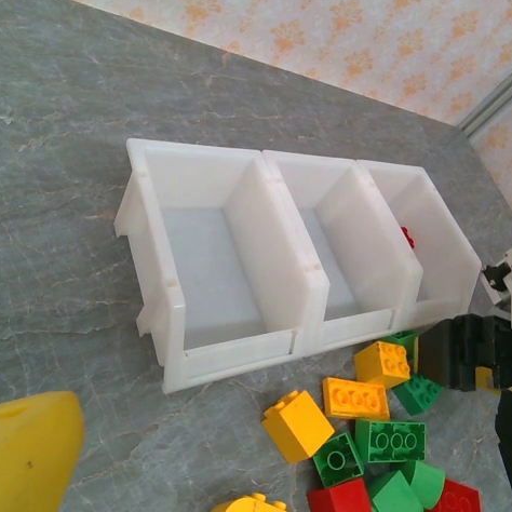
Considering the green lego at column 417, row 393 and the green brick at column 337, row 462, the object closer to the gripper's fingertips is the green brick.
Decreasing the gripper's distance from the small orange-yellow rectangular plastic brick at column 349, row 399 requires a lateral move to the right.
